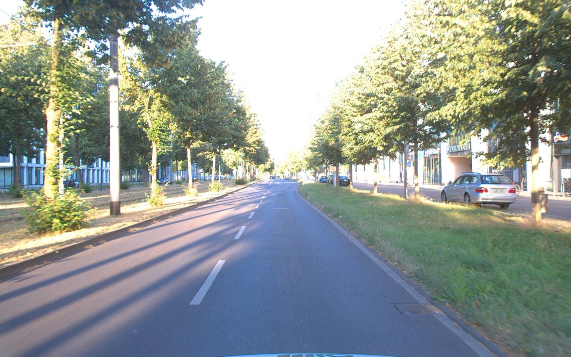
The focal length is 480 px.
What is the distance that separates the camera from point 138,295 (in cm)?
644

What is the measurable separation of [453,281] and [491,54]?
22.0ft

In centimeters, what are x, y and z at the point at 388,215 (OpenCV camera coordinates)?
(348, 134, 1698)

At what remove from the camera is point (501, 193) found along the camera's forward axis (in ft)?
65.0

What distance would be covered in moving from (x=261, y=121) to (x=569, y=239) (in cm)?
6269

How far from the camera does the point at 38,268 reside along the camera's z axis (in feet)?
26.5

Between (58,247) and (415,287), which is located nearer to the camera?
(415,287)

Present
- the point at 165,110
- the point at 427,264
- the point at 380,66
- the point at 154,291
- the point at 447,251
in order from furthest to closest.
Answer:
1. the point at 165,110
2. the point at 380,66
3. the point at 447,251
4. the point at 427,264
5. the point at 154,291

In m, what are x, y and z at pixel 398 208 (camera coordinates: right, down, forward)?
(4.56, 1.30, 20.14)

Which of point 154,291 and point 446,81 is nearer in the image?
point 154,291

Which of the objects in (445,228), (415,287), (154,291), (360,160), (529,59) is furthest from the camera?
(360,160)

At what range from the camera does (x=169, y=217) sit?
58.9 feet

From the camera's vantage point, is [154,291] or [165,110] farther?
[165,110]

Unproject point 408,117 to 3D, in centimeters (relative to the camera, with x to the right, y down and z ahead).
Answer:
(531, -246, 2153)

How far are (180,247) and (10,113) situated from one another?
78.4ft

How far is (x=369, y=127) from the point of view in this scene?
21997mm

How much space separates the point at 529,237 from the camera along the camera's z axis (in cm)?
912

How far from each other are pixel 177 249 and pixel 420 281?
565 cm

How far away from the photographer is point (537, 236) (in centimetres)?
1036

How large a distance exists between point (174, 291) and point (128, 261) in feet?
9.10

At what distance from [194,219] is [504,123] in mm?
10975

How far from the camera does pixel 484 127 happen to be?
42.5ft

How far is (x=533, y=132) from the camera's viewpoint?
11.9m
